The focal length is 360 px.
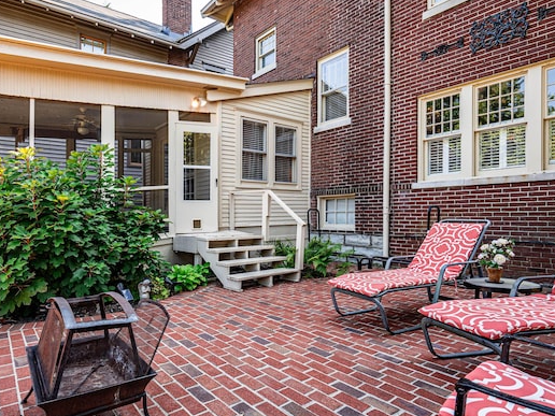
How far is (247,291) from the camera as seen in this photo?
5309 mm

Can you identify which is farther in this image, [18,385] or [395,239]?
[395,239]

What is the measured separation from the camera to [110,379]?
6.73ft

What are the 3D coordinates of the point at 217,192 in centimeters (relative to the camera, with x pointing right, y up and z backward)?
(-117, 29, -705)

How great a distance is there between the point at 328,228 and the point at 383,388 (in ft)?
19.2

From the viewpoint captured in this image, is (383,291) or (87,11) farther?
(87,11)

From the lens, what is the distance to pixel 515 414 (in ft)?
4.17

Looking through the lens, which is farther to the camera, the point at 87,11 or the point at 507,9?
the point at 87,11

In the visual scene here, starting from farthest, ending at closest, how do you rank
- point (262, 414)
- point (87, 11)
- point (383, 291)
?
point (87, 11) → point (383, 291) → point (262, 414)

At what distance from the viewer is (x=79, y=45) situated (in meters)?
9.97

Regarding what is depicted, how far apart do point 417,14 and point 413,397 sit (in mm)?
6397

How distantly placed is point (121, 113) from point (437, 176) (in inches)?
220

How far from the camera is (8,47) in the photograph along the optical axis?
5085 mm

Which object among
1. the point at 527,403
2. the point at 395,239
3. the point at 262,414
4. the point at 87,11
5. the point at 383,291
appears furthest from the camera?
the point at 87,11

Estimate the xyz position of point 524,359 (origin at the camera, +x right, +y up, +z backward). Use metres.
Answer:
(1.94, -1.19, -2.83)

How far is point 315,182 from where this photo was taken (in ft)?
27.7

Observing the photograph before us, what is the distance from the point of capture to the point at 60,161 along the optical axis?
690 centimetres

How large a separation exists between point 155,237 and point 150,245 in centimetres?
40

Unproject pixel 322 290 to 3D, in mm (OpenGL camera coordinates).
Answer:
(663, -1234, -5351)

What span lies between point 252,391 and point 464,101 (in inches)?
217

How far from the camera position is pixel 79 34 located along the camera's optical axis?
9994 millimetres

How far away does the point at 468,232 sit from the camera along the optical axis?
162 inches

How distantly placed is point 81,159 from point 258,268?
300cm
